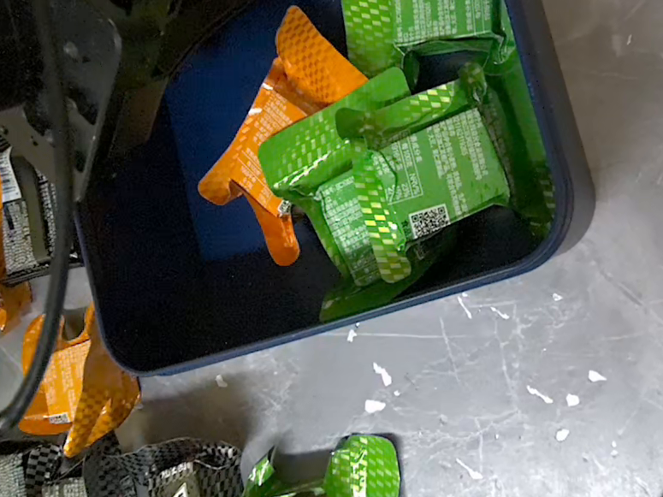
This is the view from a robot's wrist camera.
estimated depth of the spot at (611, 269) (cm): 20.3
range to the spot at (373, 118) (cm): 21.9
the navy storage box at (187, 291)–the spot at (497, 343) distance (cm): 14.3
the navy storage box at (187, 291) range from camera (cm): 28.8
